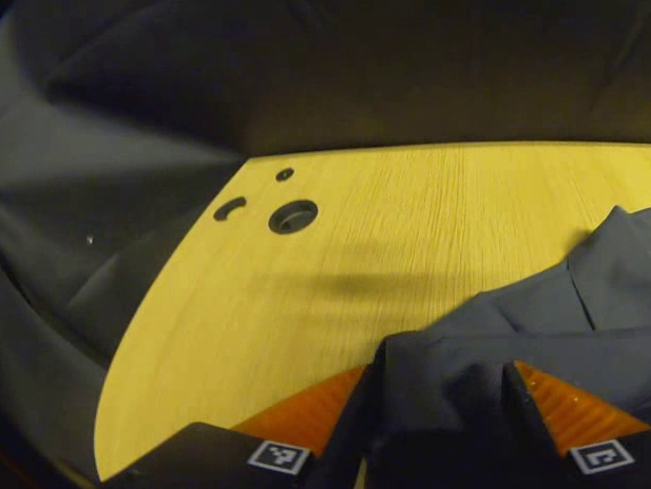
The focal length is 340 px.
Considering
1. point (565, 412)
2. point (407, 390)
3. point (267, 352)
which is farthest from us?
point (267, 352)

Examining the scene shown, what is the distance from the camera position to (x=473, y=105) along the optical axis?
0.913ft

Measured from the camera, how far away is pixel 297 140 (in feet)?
1.316

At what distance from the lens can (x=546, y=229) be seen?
228 millimetres

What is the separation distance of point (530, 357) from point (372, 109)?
0.294 m

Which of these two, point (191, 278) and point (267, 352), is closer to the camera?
point (267, 352)

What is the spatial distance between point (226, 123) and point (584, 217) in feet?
1.343

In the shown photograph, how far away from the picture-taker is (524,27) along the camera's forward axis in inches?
7.04

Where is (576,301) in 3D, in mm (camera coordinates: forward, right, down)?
(178, 164, 49)

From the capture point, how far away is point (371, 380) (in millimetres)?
139

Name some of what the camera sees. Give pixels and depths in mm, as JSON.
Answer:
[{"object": "yellow wooden table", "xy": [399, 255], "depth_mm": 264}]

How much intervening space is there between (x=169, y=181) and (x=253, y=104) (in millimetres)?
212

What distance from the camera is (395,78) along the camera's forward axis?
0.274 meters

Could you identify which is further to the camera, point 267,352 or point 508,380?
point 267,352

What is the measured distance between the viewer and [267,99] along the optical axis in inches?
13.25

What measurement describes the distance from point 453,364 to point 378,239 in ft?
0.471

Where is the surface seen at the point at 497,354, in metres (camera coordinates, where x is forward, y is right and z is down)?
(0.166, 0.093, 0.075)

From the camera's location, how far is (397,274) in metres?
0.250
